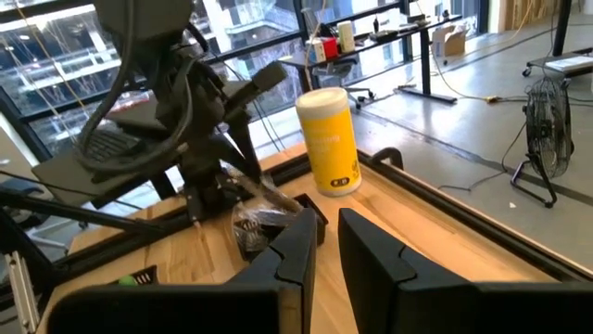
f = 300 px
How far from the camera would you say the point at (99, 43) is?
[a] 10.0 feet
[b] 48.0 feet
[c] 21.9 feet
[d] 4.5 feet
[a]
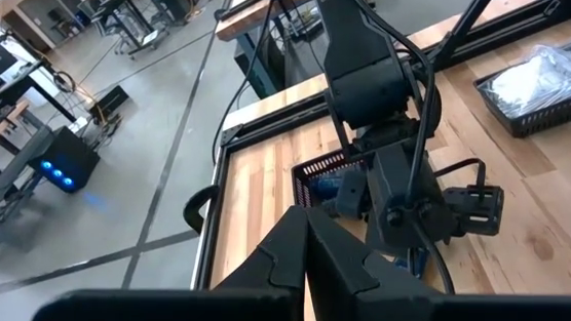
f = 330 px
How far from the camera would you say the point at (459, 226) is?
[a] 4.7 feet
[b] 1.1 feet
[c] 2.3 feet
[b]
